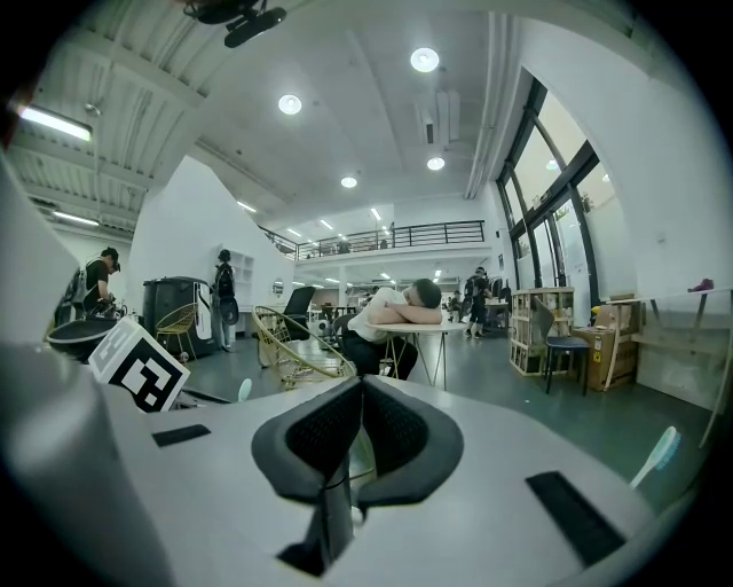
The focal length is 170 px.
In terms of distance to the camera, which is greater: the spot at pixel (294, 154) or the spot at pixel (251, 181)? The spot at pixel (251, 181).
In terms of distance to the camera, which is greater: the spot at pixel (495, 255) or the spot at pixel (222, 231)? The spot at pixel (495, 255).
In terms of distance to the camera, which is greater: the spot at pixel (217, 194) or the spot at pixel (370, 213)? The spot at pixel (370, 213).
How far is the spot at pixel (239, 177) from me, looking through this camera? 482 centimetres.
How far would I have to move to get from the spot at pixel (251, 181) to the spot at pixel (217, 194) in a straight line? 333 centimetres.
